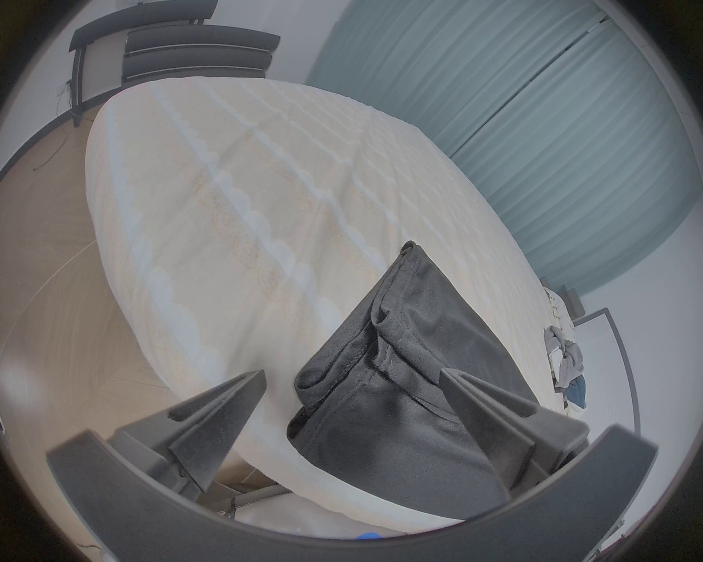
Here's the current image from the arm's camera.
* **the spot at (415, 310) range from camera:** 15 centimeters.
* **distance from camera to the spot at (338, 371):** 10 centimeters.
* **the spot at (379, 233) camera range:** 20 centimeters.
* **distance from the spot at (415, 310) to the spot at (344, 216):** 11 centimeters.
